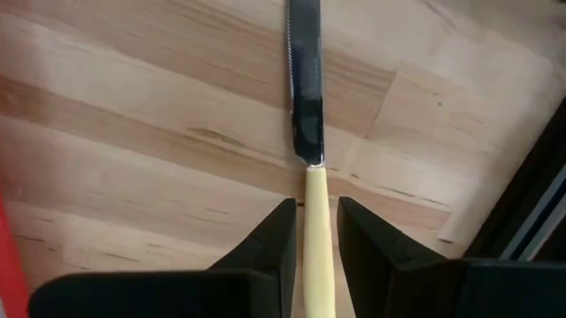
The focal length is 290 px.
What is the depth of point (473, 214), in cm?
18.8
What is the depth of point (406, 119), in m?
0.160
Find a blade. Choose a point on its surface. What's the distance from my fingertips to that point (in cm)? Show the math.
Where the fingertips would meet: at (317, 209), depth ≈ 10.9 cm
Blade: at (305, 64), depth ≈ 14.2 cm
Ahead = object depth − fingertip depth = 14.2 − 10.9 = 3.3 cm
Right of the fingertips ≈ -0.3 cm
Down from the fingertips ≈ -6.6 cm
Straight-line distance = √(ahead² + right² + down²) = √(3.3² + (-0.3)² + (-6.6)²) = 7.4 cm
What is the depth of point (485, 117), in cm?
16.7
